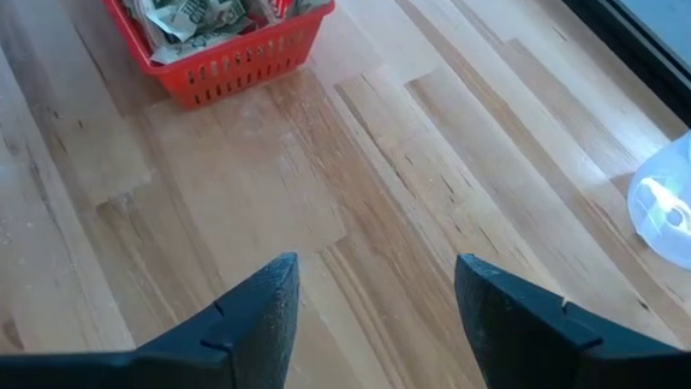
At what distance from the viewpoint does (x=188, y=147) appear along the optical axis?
241 mm

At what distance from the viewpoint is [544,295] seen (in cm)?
7.8

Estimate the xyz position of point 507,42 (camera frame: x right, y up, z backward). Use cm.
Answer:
(13.1, 12.2, -31.4)

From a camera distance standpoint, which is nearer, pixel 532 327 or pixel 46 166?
pixel 532 327

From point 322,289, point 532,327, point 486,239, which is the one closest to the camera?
point 532,327

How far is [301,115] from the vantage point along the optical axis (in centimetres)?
26.1

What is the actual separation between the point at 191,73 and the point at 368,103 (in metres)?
0.116

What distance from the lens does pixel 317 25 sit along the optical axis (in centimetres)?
24.0

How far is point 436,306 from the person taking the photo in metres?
0.223

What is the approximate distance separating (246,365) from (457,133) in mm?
239

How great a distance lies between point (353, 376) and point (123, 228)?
151 mm

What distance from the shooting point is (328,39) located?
0.291 m

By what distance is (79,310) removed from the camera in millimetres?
197

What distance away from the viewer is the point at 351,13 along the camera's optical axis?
0.996ft

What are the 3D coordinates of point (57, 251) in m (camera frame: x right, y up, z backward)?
(-0.155, -0.031, -0.207)

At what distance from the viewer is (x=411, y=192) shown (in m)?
0.250

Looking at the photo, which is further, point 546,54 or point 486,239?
point 546,54

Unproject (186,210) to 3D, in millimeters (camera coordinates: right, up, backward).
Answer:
(-92, -10, -226)

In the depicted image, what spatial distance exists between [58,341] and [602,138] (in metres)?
0.367

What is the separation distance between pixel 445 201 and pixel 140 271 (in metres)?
0.184

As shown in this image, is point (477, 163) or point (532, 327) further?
point (477, 163)

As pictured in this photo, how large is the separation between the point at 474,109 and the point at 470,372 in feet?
0.580

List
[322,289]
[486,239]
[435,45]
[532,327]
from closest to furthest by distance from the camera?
[532,327], [322,289], [486,239], [435,45]
